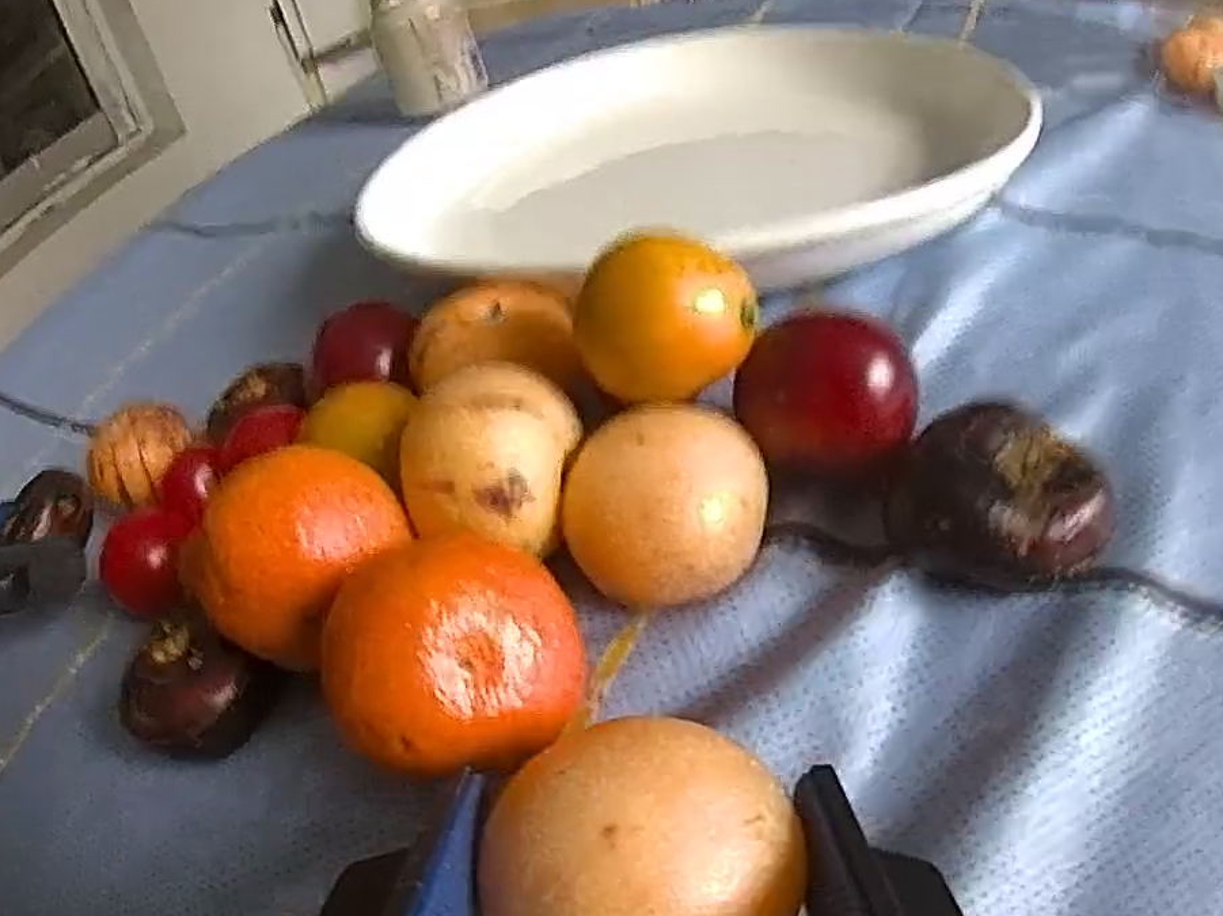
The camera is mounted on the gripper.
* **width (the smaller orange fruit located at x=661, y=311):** 3.7 centimetres
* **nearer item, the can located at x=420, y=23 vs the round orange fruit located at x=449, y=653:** The round orange fruit
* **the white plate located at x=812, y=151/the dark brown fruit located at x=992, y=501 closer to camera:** The dark brown fruit
